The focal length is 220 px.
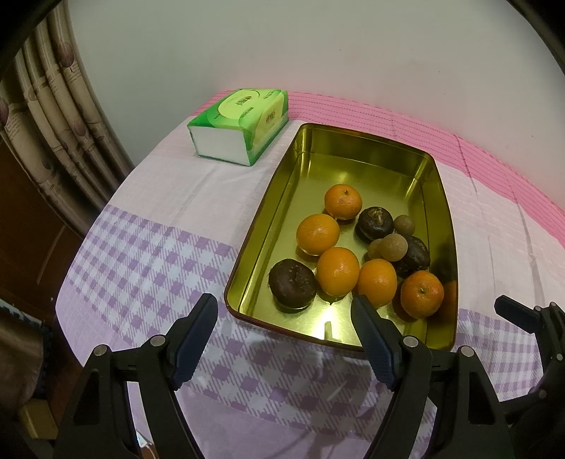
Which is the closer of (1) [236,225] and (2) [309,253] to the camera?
(2) [309,253]

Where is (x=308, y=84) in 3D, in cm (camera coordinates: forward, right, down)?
(37.9, 5.4, -33.1)

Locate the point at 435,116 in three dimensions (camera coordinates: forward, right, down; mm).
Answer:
(319, 320, -258)

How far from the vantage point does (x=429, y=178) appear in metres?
0.217

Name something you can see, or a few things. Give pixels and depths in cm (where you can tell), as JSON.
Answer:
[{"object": "curtain", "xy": [53, 117]}, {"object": "green tissue pack", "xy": [244, 124], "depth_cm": 22.9}, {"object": "orange", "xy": [377, 282], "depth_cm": 15.8}, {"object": "gold tin tray", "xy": [438, 184], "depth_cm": 19.3}]

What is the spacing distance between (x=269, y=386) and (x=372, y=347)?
110 mm

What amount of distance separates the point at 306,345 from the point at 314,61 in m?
0.480

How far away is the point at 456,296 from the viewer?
0.126 m

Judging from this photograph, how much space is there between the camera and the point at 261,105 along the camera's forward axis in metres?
0.253

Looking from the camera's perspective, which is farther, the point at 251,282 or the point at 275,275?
the point at 251,282

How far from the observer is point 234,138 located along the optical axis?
0.243m

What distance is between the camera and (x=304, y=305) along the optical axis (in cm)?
16.5

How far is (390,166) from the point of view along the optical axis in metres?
0.256

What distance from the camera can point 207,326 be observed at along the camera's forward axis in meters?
0.096

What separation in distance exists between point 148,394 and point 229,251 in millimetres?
167

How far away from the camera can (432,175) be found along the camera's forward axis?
0.689 feet

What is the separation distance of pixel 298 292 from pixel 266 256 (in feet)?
0.189

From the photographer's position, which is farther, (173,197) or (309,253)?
(173,197)
